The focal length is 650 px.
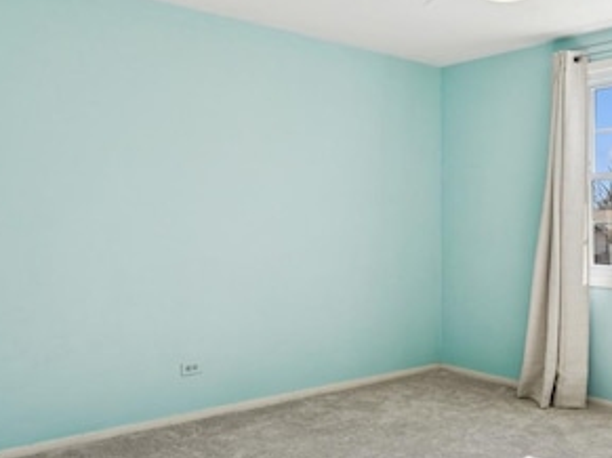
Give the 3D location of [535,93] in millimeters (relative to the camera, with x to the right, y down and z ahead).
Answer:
(1688, -996, 4607)

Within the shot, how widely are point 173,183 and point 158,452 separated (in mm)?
1571

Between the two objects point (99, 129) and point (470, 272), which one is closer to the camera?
point (99, 129)

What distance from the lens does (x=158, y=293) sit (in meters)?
4.11

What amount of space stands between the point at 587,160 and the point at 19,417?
373cm

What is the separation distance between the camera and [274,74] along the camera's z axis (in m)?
4.55

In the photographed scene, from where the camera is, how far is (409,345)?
521 centimetres

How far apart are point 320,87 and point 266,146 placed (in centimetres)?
64

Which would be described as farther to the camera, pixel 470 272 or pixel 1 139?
pixel 470 272

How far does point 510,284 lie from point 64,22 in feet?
11.1

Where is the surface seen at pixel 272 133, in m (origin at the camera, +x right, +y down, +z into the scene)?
(-0.20, -0.65, 4.54)

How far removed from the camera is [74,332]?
3.82 metres

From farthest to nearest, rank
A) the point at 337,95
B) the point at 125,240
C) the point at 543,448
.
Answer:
the point at 337,95 > the point at 125,240 > the point at 543,448

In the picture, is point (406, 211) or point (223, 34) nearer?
point (223, 34)

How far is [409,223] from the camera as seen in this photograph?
522 centimetres

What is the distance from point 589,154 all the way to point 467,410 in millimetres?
1926

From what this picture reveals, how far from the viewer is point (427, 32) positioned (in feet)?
14.4

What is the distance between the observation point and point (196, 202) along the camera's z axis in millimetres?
4247

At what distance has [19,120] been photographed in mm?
3686

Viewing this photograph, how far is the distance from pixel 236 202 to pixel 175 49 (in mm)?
1005

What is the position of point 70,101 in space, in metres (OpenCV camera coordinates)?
(-1.25, -0.69, 3.82)

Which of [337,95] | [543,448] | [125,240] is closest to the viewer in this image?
[543,448]

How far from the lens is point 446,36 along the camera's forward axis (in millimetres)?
4485
